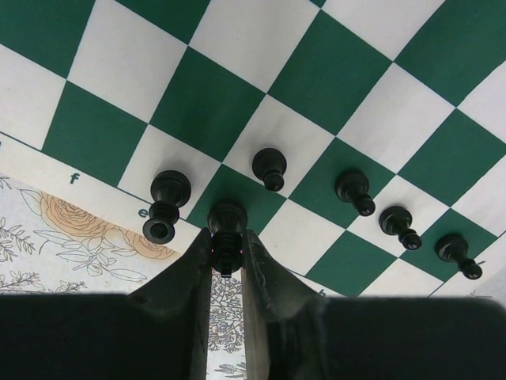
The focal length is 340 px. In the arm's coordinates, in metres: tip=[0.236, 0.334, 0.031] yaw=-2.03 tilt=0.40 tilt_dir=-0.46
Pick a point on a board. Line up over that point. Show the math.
Board: at (334, 72)
Spot straight below the gripper: (228, 235)
Gap right in the picture ≈ 0.044 m
Gap up in the picture ≈ 0.064 m
Picture right, in the arm's axes = (cos(yaw), sin(yaw)) = (cos(-2.03), sin(-2.03)) = (-0.443, -0.896)
Picture up, in the arm's axes = (-sin(yaw), cos(yaw)) = (0.896, -0.443)
Move = gap right × picture right + gap up × picture up = 0.044 × (-0.443, -0.896) + 0.064 × (0.896, -0.443) = (0.038, -0.068) m
New position = tip + move = (0.236, 0.334) + (0.038, -0.068) = (0.274, 0.266) m
Length of the move = √(0.038² + (-0.068)²) = 0.078 m
Already lined up (within 0.02 m)? 0.078 ≥ 0.02, so no
